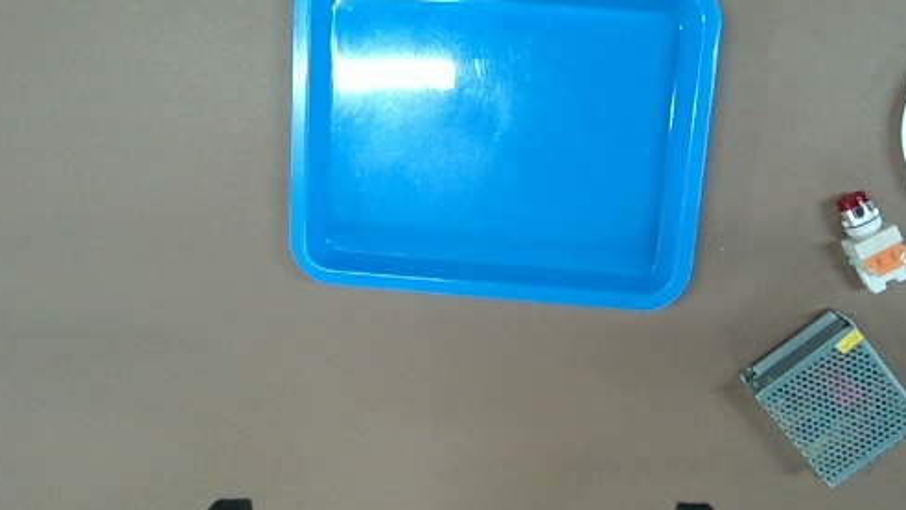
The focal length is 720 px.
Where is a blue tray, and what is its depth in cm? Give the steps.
Position in the image: (499, 118)
Opposite edges: (293, 114), (706, 145)
Span in pixels = √((706 - 293)² + (145 - 114)²) = 414 px
Physical span ≈ 33.3 cm
Depth = focal length · physical span / span in pixels = 720 · 33.3 / 414 = 57.9 cm
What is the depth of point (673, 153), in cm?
59.0
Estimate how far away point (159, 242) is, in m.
0.629
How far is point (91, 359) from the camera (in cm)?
65.2
